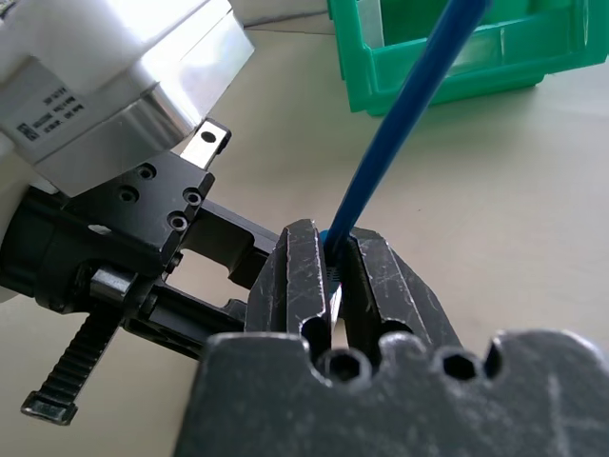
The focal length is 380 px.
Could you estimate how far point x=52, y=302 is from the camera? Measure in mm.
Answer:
It's about 111 mm away.
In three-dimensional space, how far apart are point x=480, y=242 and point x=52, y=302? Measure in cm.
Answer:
Around 17.3 cm, point to point.
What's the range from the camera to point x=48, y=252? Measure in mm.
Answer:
It's about 103 mm away.
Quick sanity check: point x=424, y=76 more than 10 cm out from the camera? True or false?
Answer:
False
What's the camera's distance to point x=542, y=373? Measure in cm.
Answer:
The camera is 4.8 cm from point x=542, y=373.
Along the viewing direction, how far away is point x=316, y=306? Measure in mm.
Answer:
65 mm from the camera.
